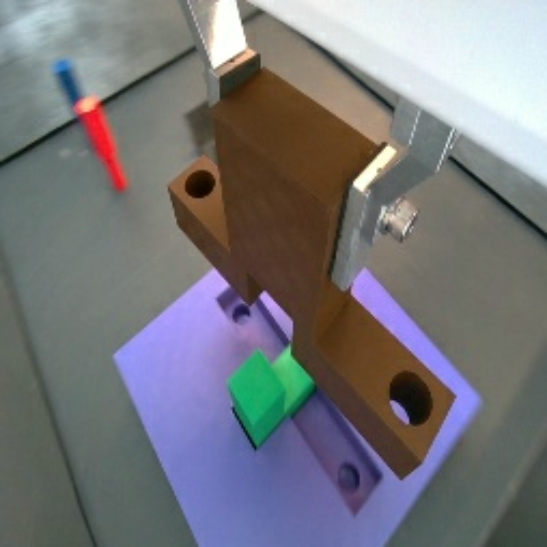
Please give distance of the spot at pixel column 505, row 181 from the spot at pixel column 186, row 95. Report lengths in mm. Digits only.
469
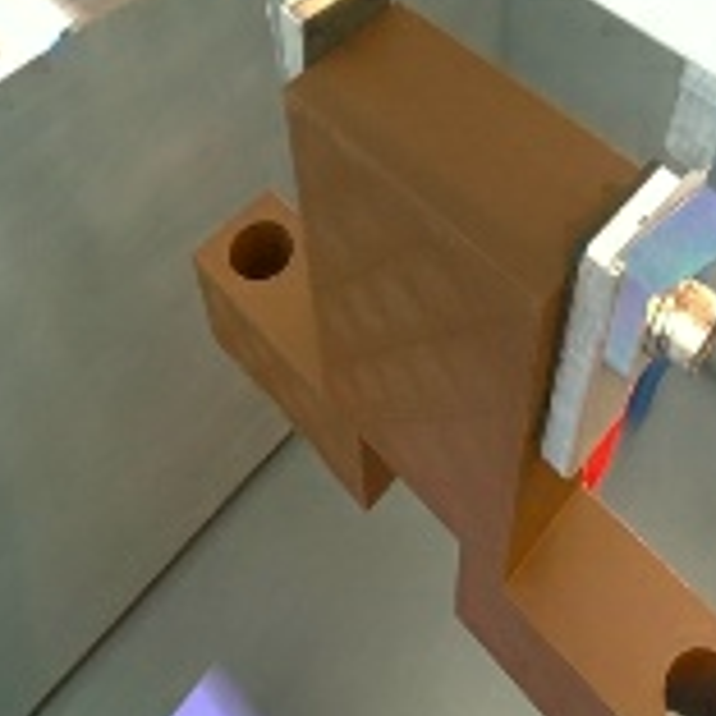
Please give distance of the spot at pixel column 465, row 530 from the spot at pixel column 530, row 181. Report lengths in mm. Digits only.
70
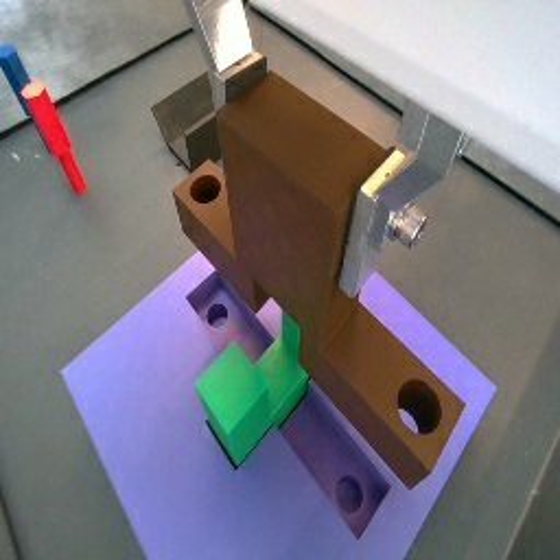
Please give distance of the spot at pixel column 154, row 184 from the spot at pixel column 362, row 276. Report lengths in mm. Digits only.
347
